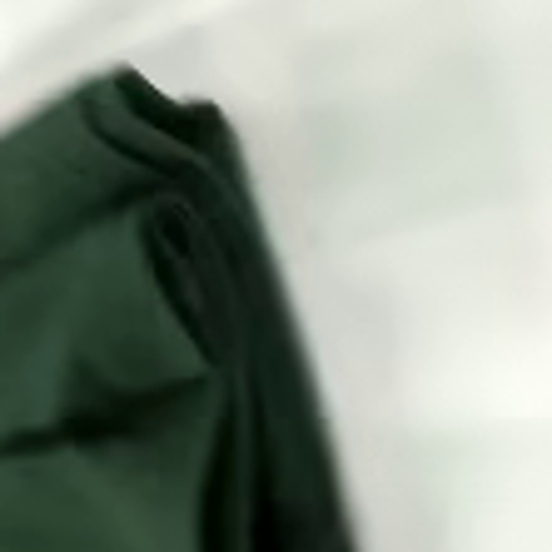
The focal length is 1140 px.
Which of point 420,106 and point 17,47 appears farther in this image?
point 17,47

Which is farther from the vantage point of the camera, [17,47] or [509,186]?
[17,47]

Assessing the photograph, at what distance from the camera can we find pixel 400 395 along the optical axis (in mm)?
233

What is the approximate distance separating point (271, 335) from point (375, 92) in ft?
0.180

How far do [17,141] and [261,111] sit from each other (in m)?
0.070

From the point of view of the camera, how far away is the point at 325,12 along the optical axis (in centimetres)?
22.1

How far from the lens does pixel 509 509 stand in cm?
22.4

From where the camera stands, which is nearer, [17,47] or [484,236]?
[484,236]

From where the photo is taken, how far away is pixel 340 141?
0.226 metres

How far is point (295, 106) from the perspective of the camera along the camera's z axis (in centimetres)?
23.0

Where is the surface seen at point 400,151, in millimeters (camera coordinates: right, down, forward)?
(23, -23, 219)

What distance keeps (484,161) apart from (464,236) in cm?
1.4

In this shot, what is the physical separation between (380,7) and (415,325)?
60 mm

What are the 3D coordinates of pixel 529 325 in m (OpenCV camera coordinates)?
(0.045, 0.009, 0.211)

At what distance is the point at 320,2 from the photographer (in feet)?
0.726

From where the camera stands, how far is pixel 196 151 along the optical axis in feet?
0.798

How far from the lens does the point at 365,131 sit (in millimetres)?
222

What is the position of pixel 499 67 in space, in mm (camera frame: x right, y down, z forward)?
(37, -35, 203)

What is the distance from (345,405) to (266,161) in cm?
5.3

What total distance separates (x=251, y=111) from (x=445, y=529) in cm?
9.4

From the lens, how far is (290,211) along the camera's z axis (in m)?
0.238
